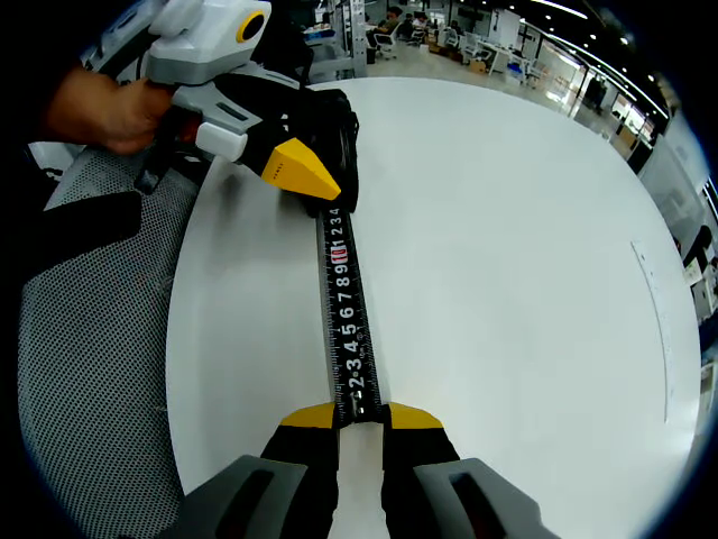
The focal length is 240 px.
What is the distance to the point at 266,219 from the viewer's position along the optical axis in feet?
0.60

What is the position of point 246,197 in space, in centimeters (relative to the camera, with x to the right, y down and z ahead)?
(-11.2, -8.5, 19.8)

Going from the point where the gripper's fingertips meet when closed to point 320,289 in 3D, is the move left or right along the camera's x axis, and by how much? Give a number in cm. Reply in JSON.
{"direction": "left", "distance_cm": 3.2}

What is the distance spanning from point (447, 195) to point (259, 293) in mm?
171

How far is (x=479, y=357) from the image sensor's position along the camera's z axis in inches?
5.32

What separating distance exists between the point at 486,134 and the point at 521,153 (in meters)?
0.05

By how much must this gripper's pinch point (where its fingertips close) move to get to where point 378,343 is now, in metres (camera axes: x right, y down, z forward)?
(0.006, -0.027, 0.016)

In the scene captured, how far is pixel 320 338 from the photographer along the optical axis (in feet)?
0.47

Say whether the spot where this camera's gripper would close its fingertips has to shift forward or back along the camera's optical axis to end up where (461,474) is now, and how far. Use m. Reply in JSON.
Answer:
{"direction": "back", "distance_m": 0.079}

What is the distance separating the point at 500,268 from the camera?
159 millimetres

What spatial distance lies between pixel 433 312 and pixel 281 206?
15.1 centimetres

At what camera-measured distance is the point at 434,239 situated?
0.557 feet

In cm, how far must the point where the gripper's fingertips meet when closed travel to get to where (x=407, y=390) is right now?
2.3

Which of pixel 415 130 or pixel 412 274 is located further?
pixel 415 130

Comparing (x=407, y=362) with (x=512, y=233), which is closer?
(x=407, y=362)

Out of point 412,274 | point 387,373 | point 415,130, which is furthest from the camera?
point 415,130

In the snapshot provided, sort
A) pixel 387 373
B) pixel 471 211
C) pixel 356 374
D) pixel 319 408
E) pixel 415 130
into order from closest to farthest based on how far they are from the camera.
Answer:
pixel 319 408 → pixel 356 374 → pixel 387 373 → pixel 471 211 → pixel 415 130

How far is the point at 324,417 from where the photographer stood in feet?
0.28

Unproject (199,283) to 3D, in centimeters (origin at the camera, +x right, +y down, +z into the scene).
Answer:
(-13.5, -0.2, 16.2)

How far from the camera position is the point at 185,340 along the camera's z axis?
5.62 inches

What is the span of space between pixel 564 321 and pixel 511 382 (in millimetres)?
76

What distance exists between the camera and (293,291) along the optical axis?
15.7cm

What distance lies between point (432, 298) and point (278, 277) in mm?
107

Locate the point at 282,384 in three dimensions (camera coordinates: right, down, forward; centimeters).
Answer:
(-5.0, 6.1, 13.2)

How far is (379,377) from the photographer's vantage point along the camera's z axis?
0.437ft

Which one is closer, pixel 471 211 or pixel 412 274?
pixel 412 274

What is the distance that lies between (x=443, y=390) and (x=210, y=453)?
166mm
